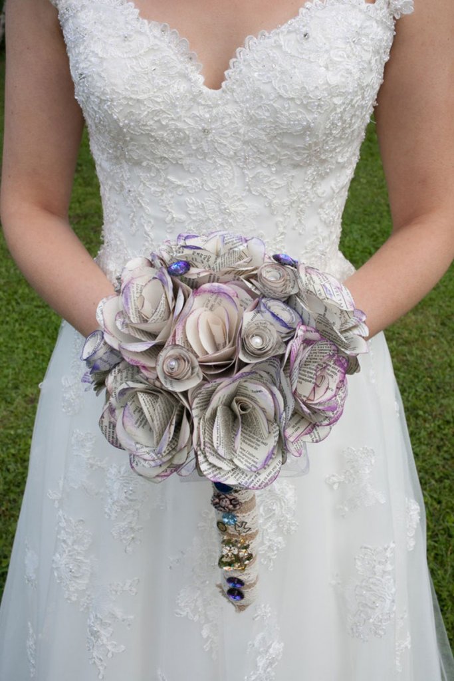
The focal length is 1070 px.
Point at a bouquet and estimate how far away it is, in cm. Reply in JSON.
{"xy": [224, 373], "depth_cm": 103.7}
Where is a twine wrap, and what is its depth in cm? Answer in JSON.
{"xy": [236, 543], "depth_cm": 117.1}
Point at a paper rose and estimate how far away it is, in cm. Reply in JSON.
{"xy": [314, 387], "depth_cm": 104.2}
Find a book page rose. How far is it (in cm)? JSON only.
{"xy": [239, 426], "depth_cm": 102.4}
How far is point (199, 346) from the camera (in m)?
1.018
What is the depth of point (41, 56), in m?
1.322
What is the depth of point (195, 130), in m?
1.256
